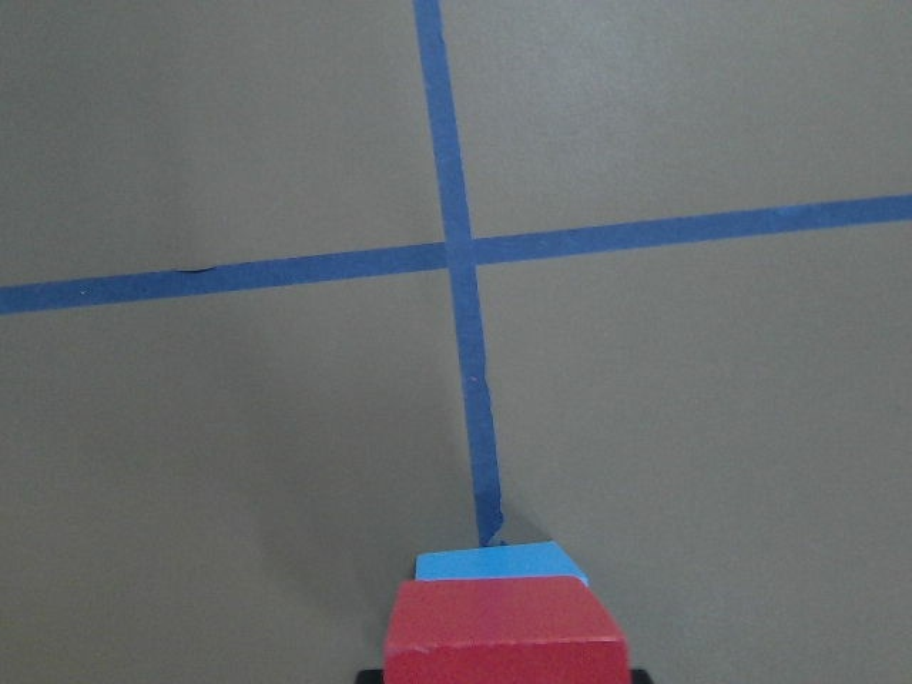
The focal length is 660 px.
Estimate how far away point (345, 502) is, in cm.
23.6
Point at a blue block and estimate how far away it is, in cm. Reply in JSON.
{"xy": [543, 559], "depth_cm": 21.6}
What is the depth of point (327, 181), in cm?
24.5
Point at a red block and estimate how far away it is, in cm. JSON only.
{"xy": [530, 630], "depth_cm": 14.8}
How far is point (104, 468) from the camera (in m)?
0.233
